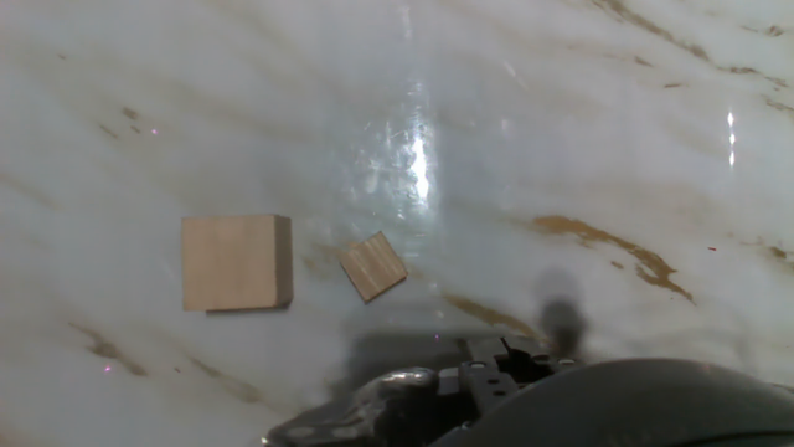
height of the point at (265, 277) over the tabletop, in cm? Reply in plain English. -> Relative to the tabletop, the height of the point at (265, 277) is 4.7 cm.
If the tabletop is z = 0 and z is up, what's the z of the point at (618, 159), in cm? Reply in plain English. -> The point at (618, 159) is 0.0 cm above the tabletop.
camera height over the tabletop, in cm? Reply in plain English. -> The camera is 35.0 cm above the tabletop.
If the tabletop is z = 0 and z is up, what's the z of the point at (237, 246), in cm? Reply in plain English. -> The point at (237, 246) is 4.7 cm above the tabletop.
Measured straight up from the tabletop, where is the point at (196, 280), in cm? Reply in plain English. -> Measured up from the tabletop, the point at (196, 280) is at 4.7 cm.
